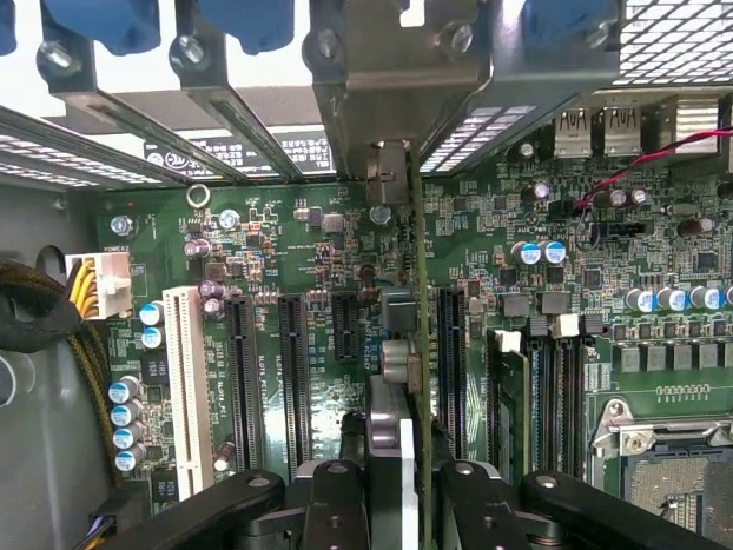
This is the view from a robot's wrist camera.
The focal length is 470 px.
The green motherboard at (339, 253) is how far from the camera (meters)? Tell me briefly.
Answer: In this image, the depth of the green motherboard at (339, 253) is roughly 0.182 m.
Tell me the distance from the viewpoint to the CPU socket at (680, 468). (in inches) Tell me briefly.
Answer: The CPU socket at (680, 468) has a depth from the camera of 7.4 in.
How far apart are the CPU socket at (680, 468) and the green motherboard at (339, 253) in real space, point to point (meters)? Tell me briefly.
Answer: distance from the CPU socket at (680, 468) to the green motherboard at (339, 253) is roughly 0.165 m
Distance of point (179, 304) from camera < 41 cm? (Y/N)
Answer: Y
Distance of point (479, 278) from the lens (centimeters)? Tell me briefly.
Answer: Along the camera's viewing axis, point (479, 278) is 18.4 cm out.
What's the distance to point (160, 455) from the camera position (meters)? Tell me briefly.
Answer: Point (160, 455) is at a depth of 0.184 m.
